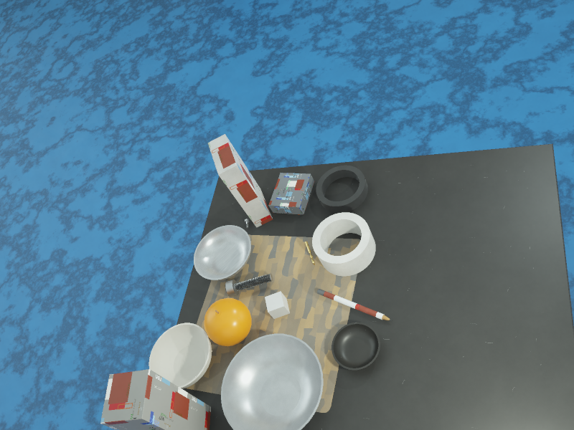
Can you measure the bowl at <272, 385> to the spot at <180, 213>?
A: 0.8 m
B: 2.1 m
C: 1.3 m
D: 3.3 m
C
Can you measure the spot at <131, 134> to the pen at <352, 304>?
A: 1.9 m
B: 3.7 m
A
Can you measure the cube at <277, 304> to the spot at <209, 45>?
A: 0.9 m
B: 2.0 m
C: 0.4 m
B
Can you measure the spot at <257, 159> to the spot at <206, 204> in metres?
0.3 m
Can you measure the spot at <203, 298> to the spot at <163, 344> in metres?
0.1 m
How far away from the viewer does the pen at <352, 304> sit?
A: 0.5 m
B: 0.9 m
B
